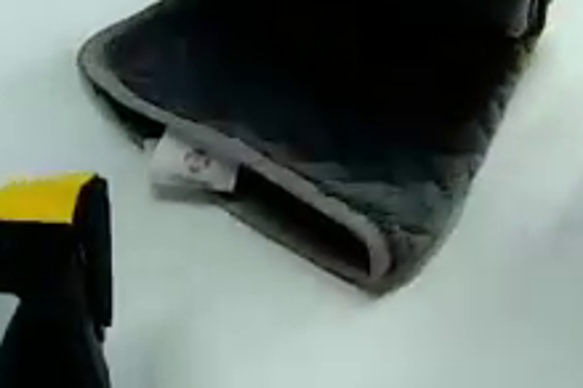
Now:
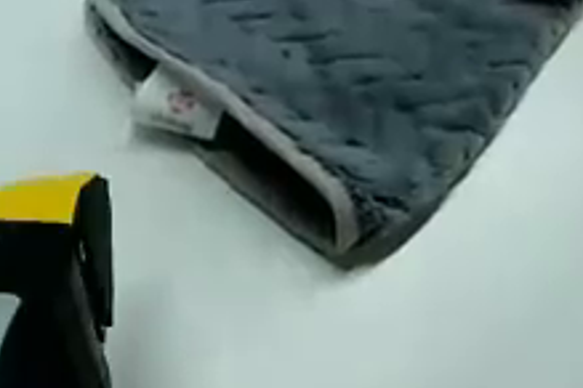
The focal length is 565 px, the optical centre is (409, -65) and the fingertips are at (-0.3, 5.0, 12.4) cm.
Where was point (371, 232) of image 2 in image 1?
[400, 260]
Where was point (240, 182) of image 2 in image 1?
[265, 226]
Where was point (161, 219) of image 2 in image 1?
[184, 262]
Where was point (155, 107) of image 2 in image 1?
[172, 168]
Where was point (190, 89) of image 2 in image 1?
[204, 147]
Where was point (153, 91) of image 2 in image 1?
[167, 153]
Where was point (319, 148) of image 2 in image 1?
[339, 188]
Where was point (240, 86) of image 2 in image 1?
[253, 138]
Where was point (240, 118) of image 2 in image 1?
[258, 168]
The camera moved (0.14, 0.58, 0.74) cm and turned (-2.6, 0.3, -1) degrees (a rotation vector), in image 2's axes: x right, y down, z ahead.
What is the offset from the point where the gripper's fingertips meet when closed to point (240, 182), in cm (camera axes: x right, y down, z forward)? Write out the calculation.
Match in image 1: (265, 226)
Lens distortion: too large to triangulate
Depth ≈ 16.5 cm
Right of the camera ≈ -5.5 cm
Down from the camera ≈ 8.0 cm
Offset = (right, down, depth) - fingertips = (-5.5, 8.0, 16.5) - (-0.3, 5.0, 12.4) = (-5.2, 3.0, 4.1) cm
Between the fingers? no
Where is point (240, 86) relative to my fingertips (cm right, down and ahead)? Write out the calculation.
Match in image 1: (253, 138)
Lens distortion: too large to triangulate
Depth ≈ 18.6 cm
Right of the camera ≈ -5.9 cm
Down from the camera ≈ 5.3 cm
Offset = (right, down, depth) - fingertips = (-5.9, 5.3, 18.6) - (-0.3, 5.0, 12.4) = (-5.6, 0.3, 6.2) cm
Between the fingers? no
